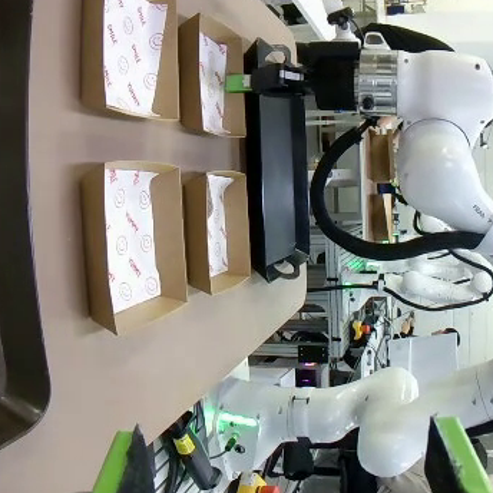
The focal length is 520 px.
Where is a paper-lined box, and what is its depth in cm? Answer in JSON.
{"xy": [131, 197], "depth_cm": 48.5}
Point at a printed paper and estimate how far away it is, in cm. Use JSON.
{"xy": [133, 20], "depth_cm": 46.7}
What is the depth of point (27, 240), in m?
0.315
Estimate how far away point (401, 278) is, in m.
2.710
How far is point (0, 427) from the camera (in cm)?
29.3
